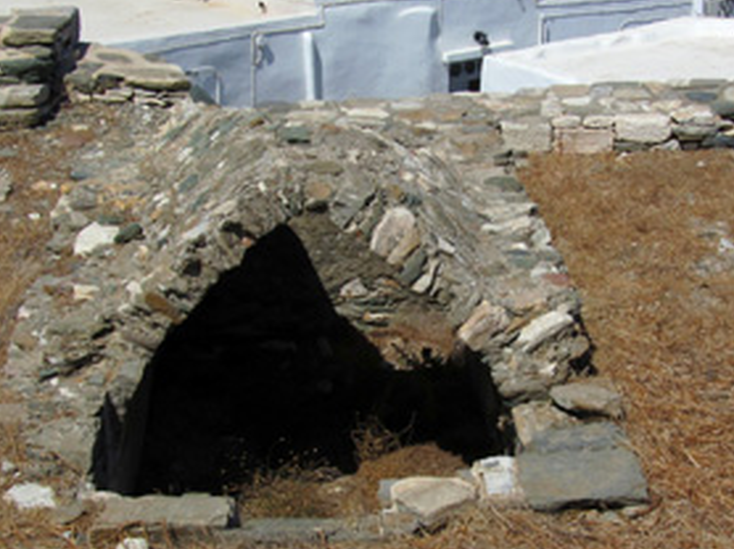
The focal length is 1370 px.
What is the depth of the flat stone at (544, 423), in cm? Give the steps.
Edge pixels: (515, 449), (570, 417)
Real size ≈ 27.7 cm
Size in pixels = sqrt((570 - 515)^2 + (449 - 417)^2) = 64 px
Depth = focal length * real size / size in pixels = 1370 * 27.7 / 64 = 593.0 cm
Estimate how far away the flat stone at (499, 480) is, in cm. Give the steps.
Edge pixels: (470, 473), (518, 473)
Real size ≈ 19.4 cm
Size in pixels = 518 - 470 = 48 px
Depth = focal length * real size / size in pixels = 1370 * 19.4 / 48 = 553.7 cm
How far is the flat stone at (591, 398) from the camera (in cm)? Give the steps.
Edge pixels: (549, 395), (623, 400)
Real size ≈ 31.8 cm
Size in pixels = sqrt((623 - 549)^2 + (400 - 395)^2) = 74 px
Depth = focal length * real size / size in pixels = 1370 * 31.8 / 74 = 588.7 cm
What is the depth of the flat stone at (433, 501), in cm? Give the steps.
Edge pixels: (388, 497), (478, 497)
Real size ≈ 35.5 cm
Size in pixels = 478 - 388 = 90 px
Depth = focal length * real size / size in pixels = 1370 * 35.5 / 90 = 540.4 cm
